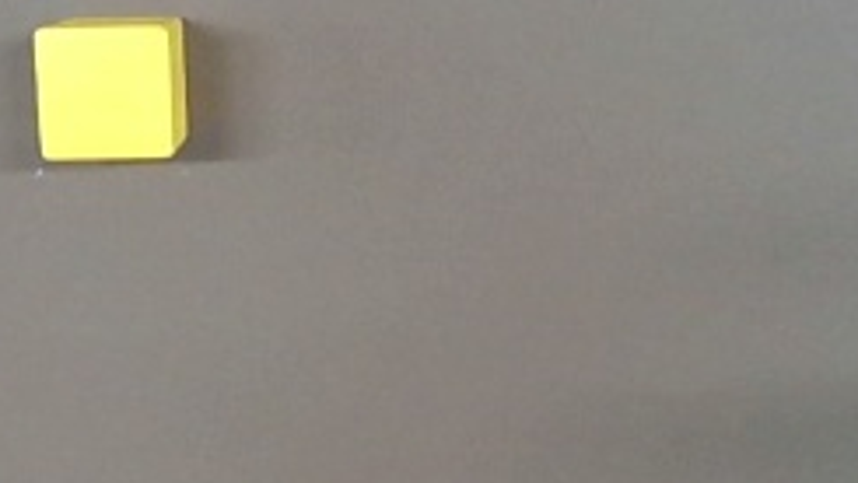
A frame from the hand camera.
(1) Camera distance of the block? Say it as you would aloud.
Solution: Fifty centimetres.
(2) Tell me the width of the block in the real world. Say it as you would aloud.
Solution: Six centimetres.
